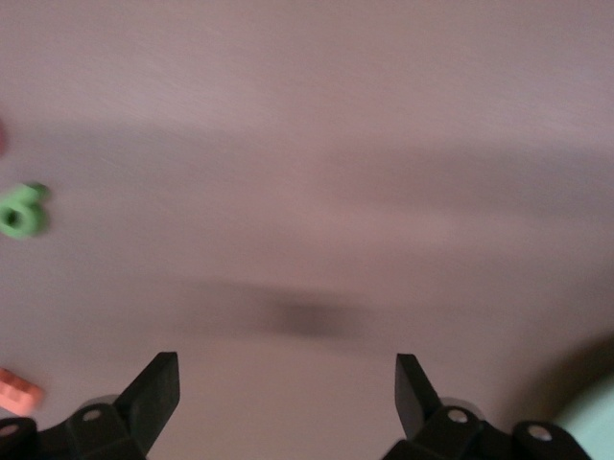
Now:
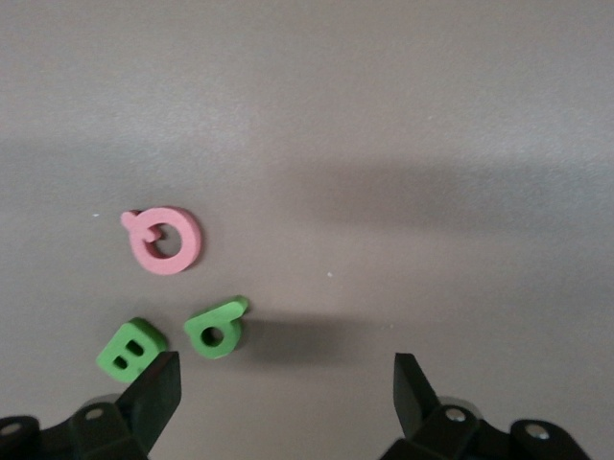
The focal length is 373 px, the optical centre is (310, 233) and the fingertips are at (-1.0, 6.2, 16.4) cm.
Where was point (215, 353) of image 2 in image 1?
[17, 233]
